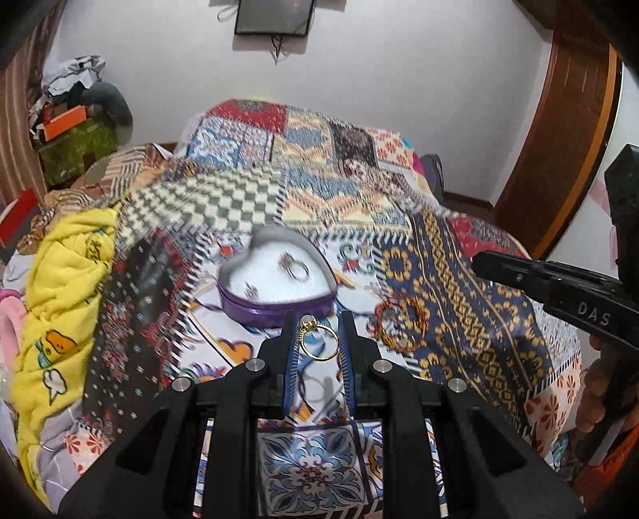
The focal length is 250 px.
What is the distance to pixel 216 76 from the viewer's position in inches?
40.42

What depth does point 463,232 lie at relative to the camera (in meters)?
0.34

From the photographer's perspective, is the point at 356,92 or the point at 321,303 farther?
the point at 356,92

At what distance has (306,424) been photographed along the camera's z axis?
5.34 inches

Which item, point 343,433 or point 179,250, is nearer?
point 343,433

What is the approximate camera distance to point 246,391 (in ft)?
0.21

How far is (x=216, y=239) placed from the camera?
0.26 m

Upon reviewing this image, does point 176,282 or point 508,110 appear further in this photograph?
point 508,110

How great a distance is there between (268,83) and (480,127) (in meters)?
1.54

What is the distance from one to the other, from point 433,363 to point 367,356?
154 mm

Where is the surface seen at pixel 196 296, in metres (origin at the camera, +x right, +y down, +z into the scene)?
(-0.111, 0.035, 0.198)

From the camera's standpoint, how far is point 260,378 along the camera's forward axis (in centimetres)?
7.1

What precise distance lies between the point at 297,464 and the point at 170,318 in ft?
0.53

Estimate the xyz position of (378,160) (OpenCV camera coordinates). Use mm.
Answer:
(176, -293, 690)

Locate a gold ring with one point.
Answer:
(319, 343)

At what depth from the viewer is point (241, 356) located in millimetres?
167

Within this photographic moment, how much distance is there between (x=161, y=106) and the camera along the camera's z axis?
3.467ft

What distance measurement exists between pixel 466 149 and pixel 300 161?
1.62m

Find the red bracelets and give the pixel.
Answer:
(401, 325)

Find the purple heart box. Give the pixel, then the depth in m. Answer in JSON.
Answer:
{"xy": [275, 303], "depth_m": 0.178}
